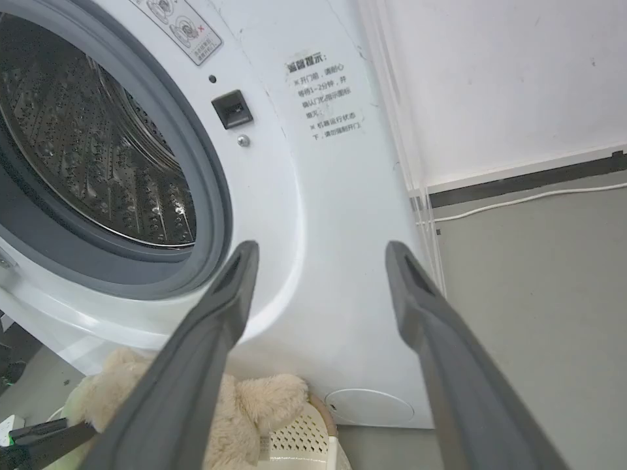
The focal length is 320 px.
> Report the depth value at the grey gasket at (211, 196). [centimetres]
About 26.7 cm
> Range to the point at (544, 151), in centimetres?
About 67.9 cm
> From this vantage point, how far off is the point at (117, 337), in centimetres?
About 44.7 cm
> In terms of distance to the camera, which is greater: the point at (73, 232) or the point at (159, 21)?
The point at (73, 232)
> If I'm looking through this camera, how far away is the point at (372, 125), in centimetres?
About 18.5 cm
